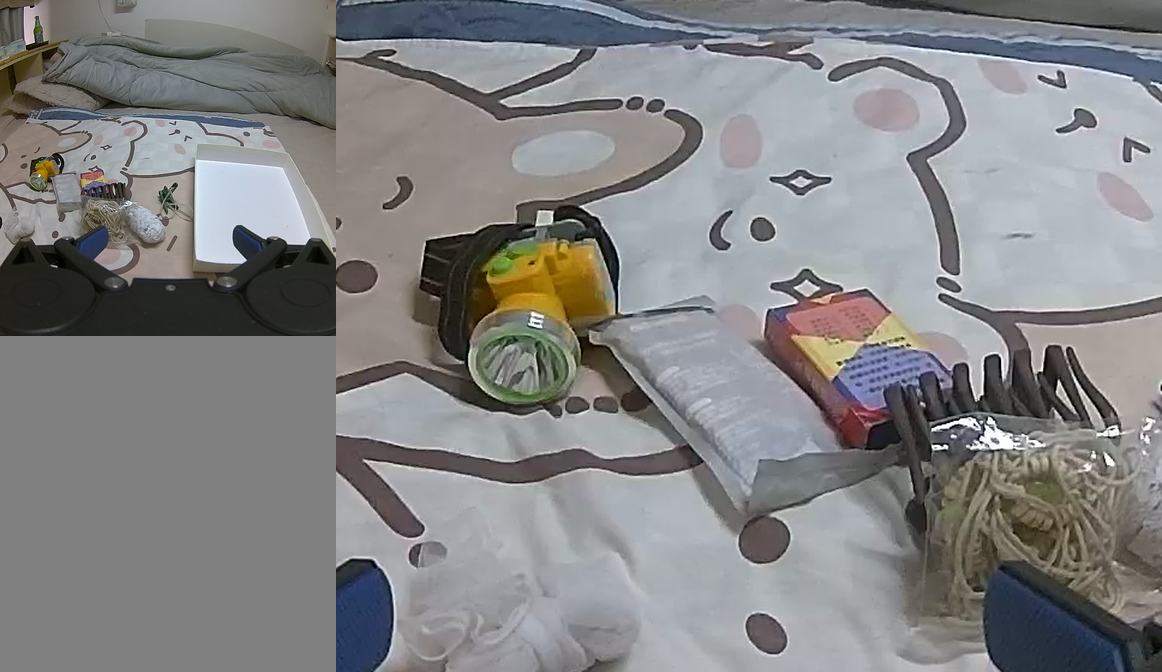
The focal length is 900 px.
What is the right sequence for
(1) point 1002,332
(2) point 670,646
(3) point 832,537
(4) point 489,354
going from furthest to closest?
1. (1) point 1002,332
2. (4) point 489,354
3. (3) point 832,537
4. (2) point 670,646

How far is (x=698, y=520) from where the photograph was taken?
363mm

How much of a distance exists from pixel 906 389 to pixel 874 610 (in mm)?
92

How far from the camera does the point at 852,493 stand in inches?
14.76

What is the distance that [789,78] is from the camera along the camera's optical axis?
2.011ft

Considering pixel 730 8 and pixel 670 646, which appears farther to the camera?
pixel 730 8

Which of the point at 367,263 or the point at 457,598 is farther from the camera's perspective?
the point at 367,263

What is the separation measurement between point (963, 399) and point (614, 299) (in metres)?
0.18

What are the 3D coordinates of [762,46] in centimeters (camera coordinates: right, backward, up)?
(1.2, -63.6, 21.2)

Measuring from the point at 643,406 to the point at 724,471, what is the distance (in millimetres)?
64

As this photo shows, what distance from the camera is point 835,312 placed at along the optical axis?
1.445 ft

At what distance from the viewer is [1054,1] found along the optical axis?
77.7cm

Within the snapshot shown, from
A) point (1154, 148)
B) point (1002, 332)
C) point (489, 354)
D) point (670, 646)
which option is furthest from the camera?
point (1154, 148)

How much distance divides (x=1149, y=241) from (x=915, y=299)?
17.8 centimetres

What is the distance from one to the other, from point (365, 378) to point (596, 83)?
304mm

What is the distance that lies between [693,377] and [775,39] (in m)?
0.34

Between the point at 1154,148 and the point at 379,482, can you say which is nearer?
the point at 379,482

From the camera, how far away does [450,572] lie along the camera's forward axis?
13.19 inches

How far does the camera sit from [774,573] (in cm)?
34.6

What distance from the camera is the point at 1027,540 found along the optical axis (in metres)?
0.32

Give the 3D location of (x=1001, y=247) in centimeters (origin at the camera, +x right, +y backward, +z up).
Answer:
(14.9, -51.3, 5.2)

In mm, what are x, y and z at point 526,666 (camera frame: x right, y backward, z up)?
(-74, -283, -112)

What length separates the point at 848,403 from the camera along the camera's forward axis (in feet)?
1.28
